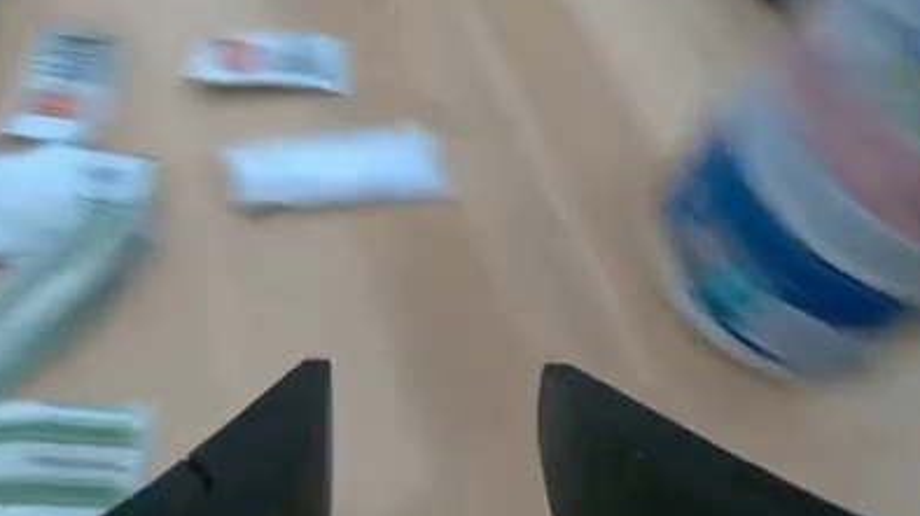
1. what's the side-to-side gap from the fingers to the white packet at (68, 78)
(a) left 5 inches (b) right 5 inches
(a) left 5 inches
2. In the robot's wrist image, does the tool tip move up or down to aim at the white packet at (68, 78)?
(a) down (b) up
(b) up
3. Depth of the white packet at (68, 78) from the viewer?
(a) 25 inches (b) 50 inches (c) 12 inches
(c) 12 inches
